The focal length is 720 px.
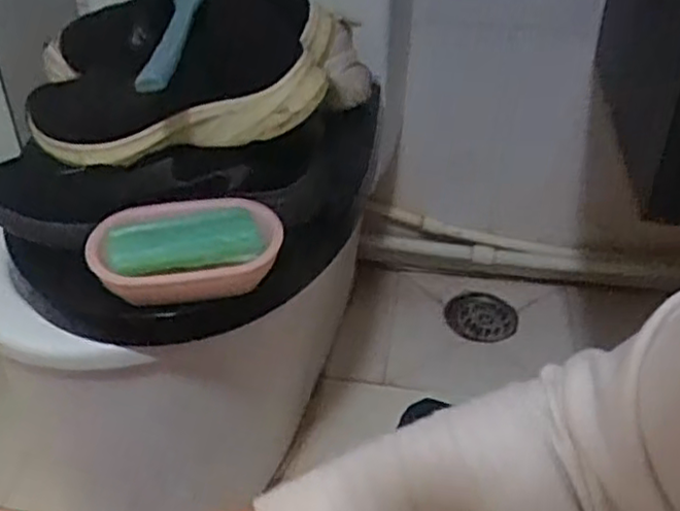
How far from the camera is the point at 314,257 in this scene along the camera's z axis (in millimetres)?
670

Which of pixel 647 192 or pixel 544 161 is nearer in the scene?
pixel 647 192

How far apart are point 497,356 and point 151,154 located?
2.756 feet

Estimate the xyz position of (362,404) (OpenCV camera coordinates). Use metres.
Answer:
(0.035, 0.233, 1.125)

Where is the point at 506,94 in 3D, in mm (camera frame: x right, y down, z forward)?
(293, -284, 1268)

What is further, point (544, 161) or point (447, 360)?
point (544, 161)

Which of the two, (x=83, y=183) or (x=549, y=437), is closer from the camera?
(x=549, y=437)

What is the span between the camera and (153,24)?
23.22 inches

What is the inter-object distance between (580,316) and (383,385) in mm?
407

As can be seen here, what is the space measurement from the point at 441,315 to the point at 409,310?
0.06 metres

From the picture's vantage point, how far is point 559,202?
1515mm

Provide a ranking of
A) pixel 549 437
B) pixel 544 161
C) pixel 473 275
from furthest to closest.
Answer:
1. pixel 544 161
2. pixel 473 275
3. pixel 549 437

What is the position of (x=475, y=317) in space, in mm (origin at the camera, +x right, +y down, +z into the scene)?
(243, 112, 1290)

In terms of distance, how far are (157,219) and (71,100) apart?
20.6 cm

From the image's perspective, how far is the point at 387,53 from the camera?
106.1 centimetres

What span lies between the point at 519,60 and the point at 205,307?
81.7cm

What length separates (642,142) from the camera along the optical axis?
0.72 m

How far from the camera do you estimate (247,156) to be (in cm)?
58.6

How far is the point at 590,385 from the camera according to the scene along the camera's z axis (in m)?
0.31

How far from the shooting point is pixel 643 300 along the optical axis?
1.26 m

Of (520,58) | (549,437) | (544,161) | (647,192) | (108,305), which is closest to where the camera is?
(549,437)

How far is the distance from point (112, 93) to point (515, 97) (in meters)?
0.83

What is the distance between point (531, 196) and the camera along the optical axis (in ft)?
5.42
